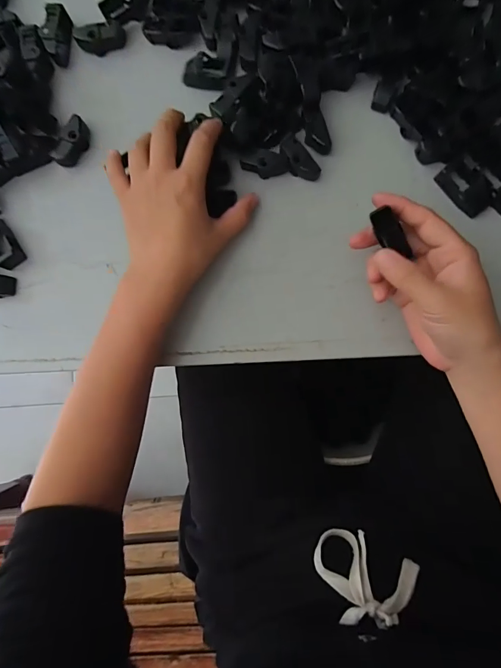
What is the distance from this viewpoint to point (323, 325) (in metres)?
0.33

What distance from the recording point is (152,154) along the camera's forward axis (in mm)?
293

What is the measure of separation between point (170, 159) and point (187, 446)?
32.2 cm

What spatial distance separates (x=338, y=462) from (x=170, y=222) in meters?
0.39

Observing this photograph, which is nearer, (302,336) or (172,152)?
(172,152)

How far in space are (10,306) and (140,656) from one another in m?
0.59

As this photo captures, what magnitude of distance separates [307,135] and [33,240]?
10.84 inches

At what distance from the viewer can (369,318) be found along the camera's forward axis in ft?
1.07

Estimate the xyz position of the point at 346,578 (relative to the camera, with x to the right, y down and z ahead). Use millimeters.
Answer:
(84, 213, 326)

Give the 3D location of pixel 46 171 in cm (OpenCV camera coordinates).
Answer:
(-19.6, -15.6, 35.8)

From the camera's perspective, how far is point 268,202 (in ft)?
1.11

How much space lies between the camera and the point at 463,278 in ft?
0.85

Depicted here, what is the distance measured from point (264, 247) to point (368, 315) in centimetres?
11.0

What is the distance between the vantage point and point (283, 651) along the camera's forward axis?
0.32 m

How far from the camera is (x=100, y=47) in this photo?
356 mm

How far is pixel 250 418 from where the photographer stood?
17.69 inches

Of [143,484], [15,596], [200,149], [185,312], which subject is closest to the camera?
[15,596]

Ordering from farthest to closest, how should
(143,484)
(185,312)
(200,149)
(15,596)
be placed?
(143,484) → (185,312) → (200,149) → (15,596)

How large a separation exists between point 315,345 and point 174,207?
16.4cm

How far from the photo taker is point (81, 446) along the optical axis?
0.27 metres

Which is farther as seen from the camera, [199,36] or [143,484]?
[143,484]

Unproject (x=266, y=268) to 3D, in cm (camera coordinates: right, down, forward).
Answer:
(1.5, -6.0, 33.9)
